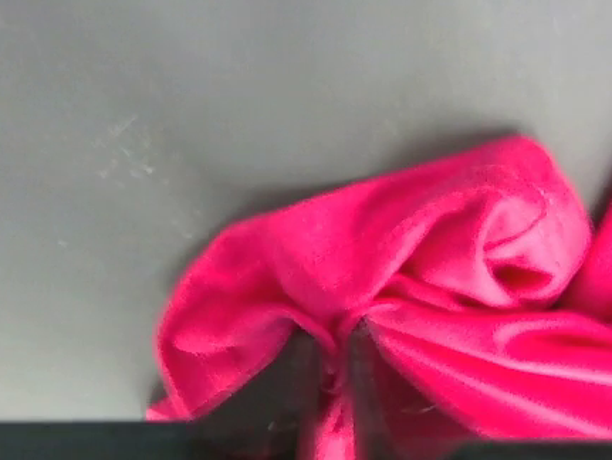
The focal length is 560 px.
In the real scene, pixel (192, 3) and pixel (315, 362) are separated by 2.7 inches, point to point.
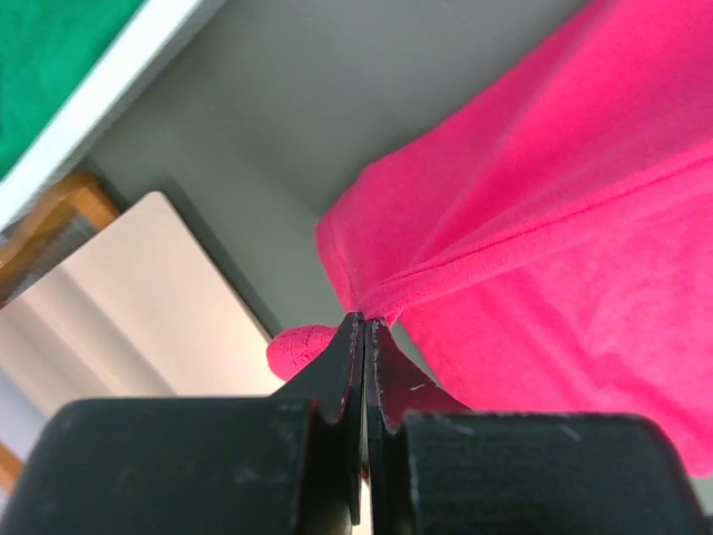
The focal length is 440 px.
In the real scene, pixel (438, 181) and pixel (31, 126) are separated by 8.3 inches, point to point.
